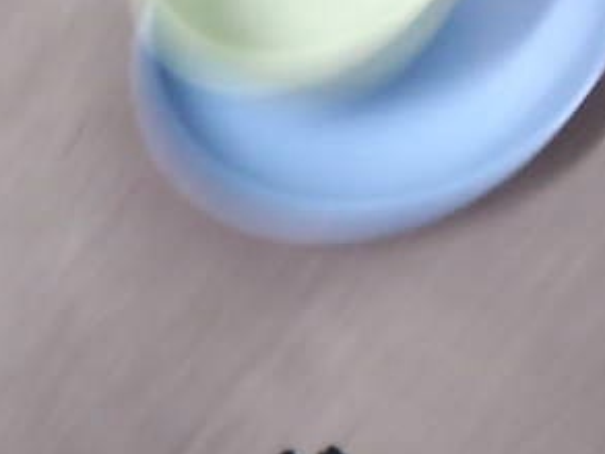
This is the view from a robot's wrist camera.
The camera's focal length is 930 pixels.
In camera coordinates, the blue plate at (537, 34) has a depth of 14.7 inches.
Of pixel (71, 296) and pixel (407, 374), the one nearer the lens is pixel (407, 374).
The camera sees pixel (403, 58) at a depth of 14.3 inches.
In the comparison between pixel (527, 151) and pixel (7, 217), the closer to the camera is pixel (527, 151).
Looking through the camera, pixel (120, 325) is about 14.8 inches away.
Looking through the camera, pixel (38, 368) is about 14.9 inches away.
